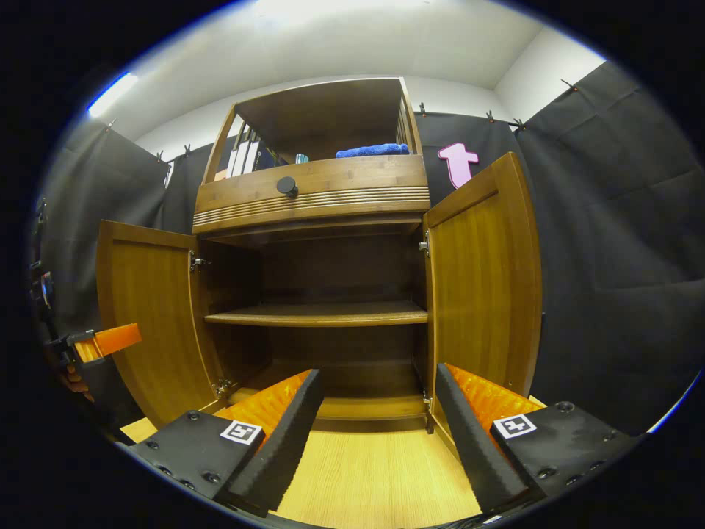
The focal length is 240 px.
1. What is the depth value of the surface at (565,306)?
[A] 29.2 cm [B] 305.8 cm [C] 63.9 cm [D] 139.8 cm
C
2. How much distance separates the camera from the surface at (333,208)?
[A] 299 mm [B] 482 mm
B
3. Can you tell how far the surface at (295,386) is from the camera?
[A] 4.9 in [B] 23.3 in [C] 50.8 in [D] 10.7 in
A
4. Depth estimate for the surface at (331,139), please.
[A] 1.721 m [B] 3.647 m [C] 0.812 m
C
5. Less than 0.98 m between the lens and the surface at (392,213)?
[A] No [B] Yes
B
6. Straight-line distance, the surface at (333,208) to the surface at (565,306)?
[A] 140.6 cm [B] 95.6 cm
B
